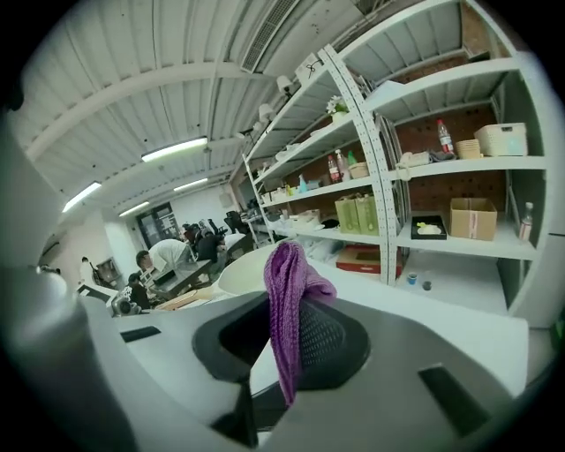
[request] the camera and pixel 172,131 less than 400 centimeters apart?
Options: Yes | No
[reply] Yes
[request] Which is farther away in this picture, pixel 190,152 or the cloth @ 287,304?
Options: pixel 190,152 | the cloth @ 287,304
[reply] pixel 190,152
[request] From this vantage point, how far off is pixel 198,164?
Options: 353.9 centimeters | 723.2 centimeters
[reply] 353.9 centimeters
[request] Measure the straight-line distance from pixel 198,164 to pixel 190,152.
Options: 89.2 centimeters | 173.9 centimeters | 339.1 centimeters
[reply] 89.2 centimeters
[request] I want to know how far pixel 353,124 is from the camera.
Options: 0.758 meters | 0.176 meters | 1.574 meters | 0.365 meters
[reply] 0.758 meters
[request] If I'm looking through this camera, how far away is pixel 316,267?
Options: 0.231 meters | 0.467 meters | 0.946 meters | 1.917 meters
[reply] 0.467 meters
